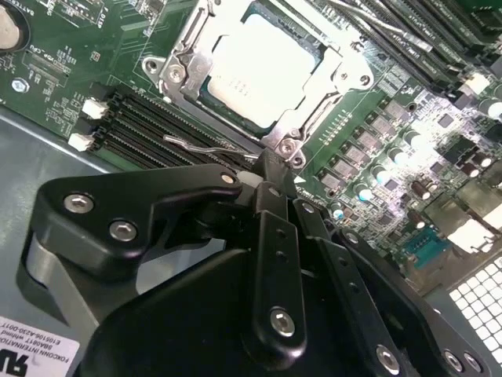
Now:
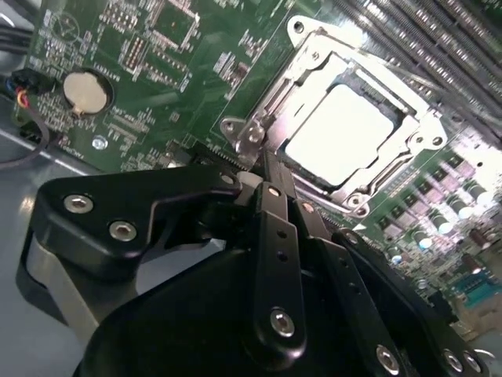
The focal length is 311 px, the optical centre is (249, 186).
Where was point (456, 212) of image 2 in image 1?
[393, 160]
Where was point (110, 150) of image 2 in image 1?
[33, 94]
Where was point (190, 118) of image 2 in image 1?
[111, 58]
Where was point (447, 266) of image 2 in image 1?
[394, 225]
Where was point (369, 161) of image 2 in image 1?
[296, 101]
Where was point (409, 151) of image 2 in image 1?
[337, 92]
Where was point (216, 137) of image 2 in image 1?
[140, 79]
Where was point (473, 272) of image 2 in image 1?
[417, 226]
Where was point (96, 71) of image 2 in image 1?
[7, 2]
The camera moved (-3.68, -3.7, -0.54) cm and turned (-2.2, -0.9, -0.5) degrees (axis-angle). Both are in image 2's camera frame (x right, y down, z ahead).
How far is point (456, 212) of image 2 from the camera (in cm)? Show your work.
In image 1: (393, 160)
Lens distortion: small
Corrected for the turn = (393, 160) rotated by (2.2, 0.9, 0.5) degrees = (400, 149)
Disparity in y = 149 - 212 = -63 px
Pixels from centre = 149 - 186 = -37 px
Depth = (focal length * move down - pixels from centre * move ahead) / disparity = (311 * (-3.7) - (-37) * (-0.54)) / (-63) = (-1150.7 - 19.98) / (-63) = -1170.68 / (-63) = 18.6 cm
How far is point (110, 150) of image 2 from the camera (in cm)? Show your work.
In image 1: (33, 94)
Lens distortion: small
Corrected for the turn = (33, 94) rotated by (2.2, 0.9, 0.5) degrees = (38, 80)
Disparity in x = 38 - 110 = -72 px
Pixels from centre = 38 - 249 = -211 px
Depth = (focal length * move right - pixels from centre * move ahead) / disparity = (311 * (-3.68) - (-211) * (-0.54)) / (-72) = (-1144.48 - 113.94) / (-72) = -1258.42 / (-72) = 17.5 cm
